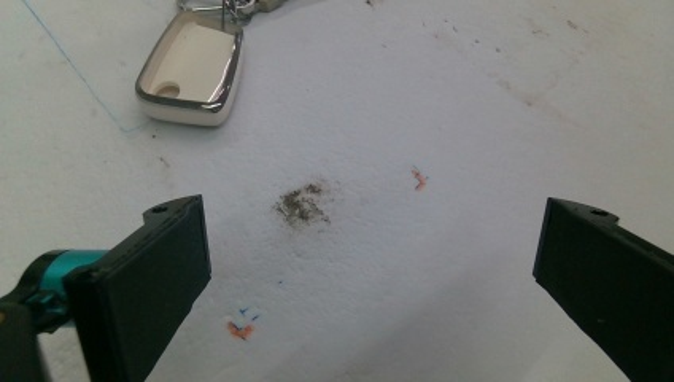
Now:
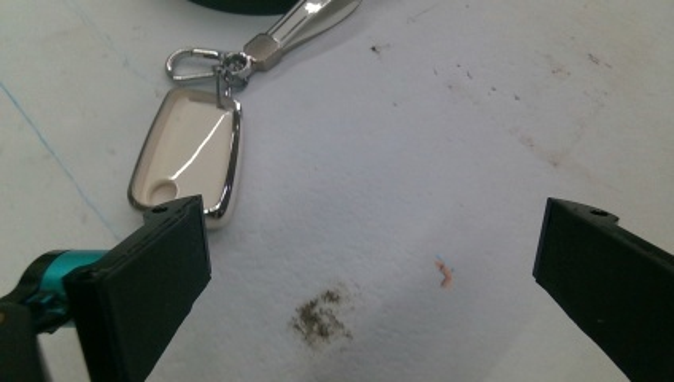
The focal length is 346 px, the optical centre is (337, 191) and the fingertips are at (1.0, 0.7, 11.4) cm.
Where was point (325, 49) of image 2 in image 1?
[323, 0]
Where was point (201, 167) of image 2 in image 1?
[203, 75]
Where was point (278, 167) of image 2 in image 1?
[273, 86]
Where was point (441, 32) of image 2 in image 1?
out of view
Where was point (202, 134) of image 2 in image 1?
[206, 50]
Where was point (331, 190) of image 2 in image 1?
[320, 107]
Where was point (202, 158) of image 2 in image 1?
[205, 68]
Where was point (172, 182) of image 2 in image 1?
[176, 85]
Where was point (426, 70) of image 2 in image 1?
[415, 22]
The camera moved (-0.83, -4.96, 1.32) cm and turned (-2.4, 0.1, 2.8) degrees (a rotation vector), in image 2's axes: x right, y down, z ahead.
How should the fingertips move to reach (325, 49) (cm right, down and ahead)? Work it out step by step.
Match in image 1: (323, 0)
Lens distortion: small
Without the rotation = (323, 0) rotated by (2.4, -0.1, -2.8) degrees = (312, -18)
Shift in y = -18 - 49 = -67 px
Pixels from centre = -18 - 191 = -209 px
Depth = (focal length * move down - pixels from centre * move ahead) / shift = (346 * (-4.96) - (-209) * 1.32) / (-67) = (-1716.16 - (-275.88)) / (-67) = -1440.28 / (-67) = 21.5 cm
Right of the camera = (x - centre x) * depth / focal length = (325 - 337) * 21.5 / 346 = -0.7 cm
Down from the camera = (y - centre y) * depth / focal length = (49 - 191) * 21.5 / 346 = -8.8 cm
Offset = (right, down, depth) - fingertips = (-0.7, -8.8, 21.5) - (1.0, 0.7, 11.4) = (-1.7, -9.5, 10.1) cm
Is that point where the fingertips would close? no
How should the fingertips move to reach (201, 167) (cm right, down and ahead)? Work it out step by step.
Match in image 1: (203, 75)
Lens distortion: small
Without the rotation = (203, 75) rotated by (2.4, -0.1, -2.8) degrees = (194, 65)
Shift in y = 65 - 167 = -102 px
Pixels from centre = 65 - 191 = -126 px
Depth = (focal length * move down - pixels from centre * move ahead) / shift = (346 * (-4.96) - (-126) * 1.32) / (-102) = (-1716.16 - (-166.32)) / (-102) = -1549.84 / (-102) = 15.2 cm
Right of the camera = (x - centre x) * depth / focal length = (201 - 337) * 15.2 / 346 = -6.0 cm
Down from the camera = (y - centre y) * depth / focal length = (167 - 191) * 15.2 / 346 = -1.1 cm
Offset = (right, down, depth) - fingertips = (-6.0, -1.1, 15.2) - (1.0, 0.7, 11.4) = (-7.0, -1.8, 3.8) cm
Is that point where the fingertips would close? no
